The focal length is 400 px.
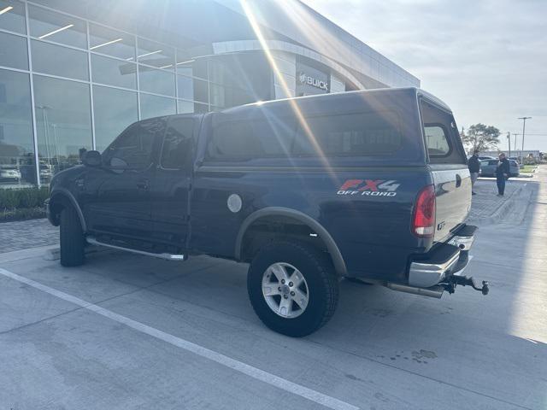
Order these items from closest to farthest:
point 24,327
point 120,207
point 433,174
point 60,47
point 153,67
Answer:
point 433,174, point 24,327, point 120,207, point 60,47, point 153,67

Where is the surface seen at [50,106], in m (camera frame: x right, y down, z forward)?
(-7.09, -3.14, 12.74)

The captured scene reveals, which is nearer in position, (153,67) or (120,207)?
(120,207)

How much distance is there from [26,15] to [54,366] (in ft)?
40.1

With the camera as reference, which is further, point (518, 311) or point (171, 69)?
point (171, 69)

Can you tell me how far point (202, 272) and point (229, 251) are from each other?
67.2 inches

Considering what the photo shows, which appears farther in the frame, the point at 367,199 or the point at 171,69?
the point at 171,69

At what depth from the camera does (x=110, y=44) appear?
1413 cm

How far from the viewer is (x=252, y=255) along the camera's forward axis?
404 centimetres

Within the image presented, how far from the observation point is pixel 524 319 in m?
4.03

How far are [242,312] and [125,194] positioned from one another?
2.05 metres

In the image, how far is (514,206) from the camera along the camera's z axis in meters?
13.3

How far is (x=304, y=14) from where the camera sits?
19.1 m

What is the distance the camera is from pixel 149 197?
457 centimetres

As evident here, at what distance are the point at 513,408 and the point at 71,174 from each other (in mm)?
5563

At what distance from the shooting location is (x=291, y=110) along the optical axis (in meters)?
3.69

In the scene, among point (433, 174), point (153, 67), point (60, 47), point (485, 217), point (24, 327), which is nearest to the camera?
point (433, 174)

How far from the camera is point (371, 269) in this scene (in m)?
3.19

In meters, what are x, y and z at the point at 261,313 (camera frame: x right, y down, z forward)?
(-0.11, 1.01, 3.71)

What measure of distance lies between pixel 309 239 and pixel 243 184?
0.81 metres

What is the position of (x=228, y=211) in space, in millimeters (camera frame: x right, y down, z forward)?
(-435, 62, 3875)

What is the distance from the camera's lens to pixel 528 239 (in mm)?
8180

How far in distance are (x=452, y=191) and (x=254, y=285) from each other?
1954 millimetres
